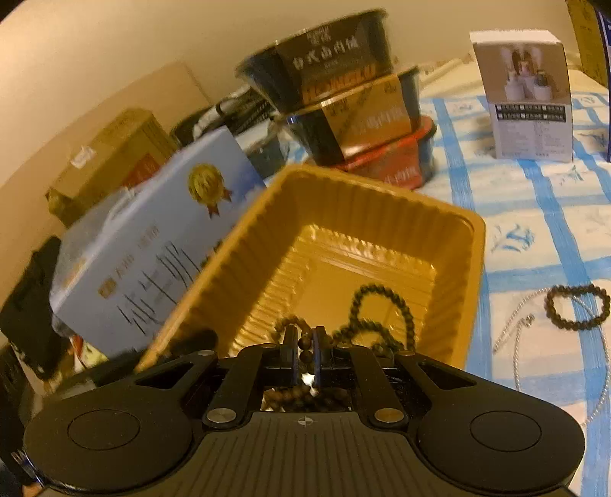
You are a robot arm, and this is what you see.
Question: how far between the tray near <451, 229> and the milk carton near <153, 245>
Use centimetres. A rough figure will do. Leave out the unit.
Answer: 29

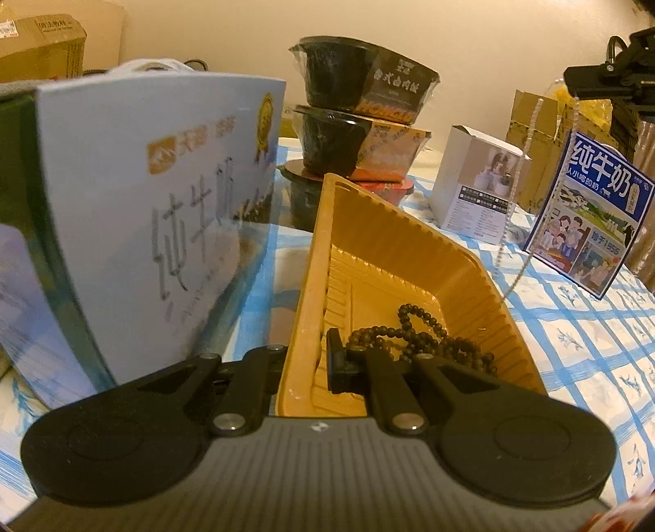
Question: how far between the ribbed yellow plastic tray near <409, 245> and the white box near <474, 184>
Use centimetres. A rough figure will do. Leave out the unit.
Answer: 26

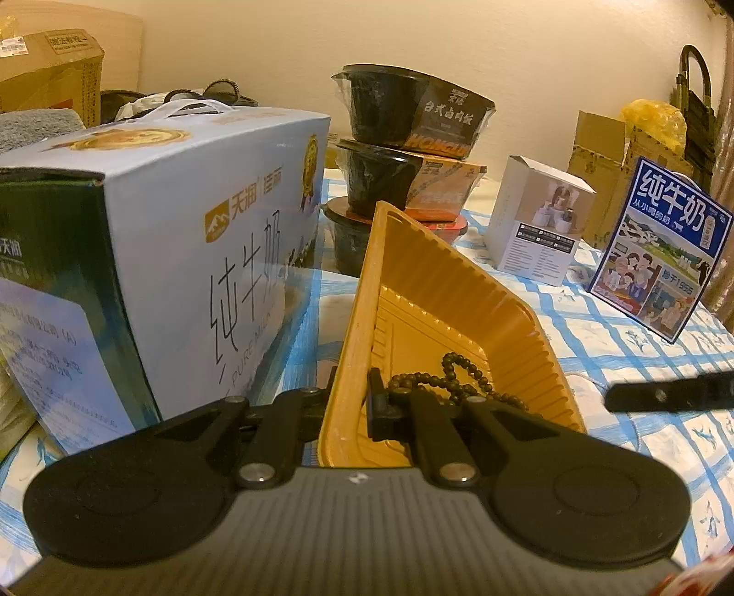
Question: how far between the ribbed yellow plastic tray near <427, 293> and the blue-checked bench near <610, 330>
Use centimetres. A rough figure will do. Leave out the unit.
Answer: 36

